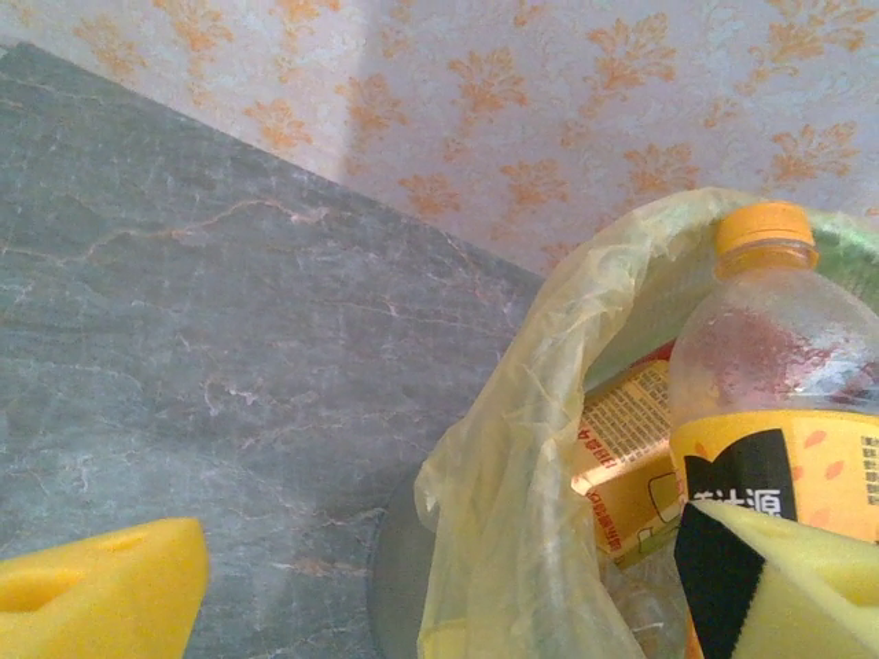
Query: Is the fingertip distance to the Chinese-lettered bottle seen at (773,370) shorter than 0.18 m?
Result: yes
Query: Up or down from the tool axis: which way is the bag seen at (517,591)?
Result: down
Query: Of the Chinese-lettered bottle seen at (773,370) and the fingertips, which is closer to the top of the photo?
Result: the Chinese-lettered bottle seen at (773,370)
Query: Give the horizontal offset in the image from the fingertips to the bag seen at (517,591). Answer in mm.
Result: right by 18 mm
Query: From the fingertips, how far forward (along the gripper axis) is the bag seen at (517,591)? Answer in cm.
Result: 1.7 cm
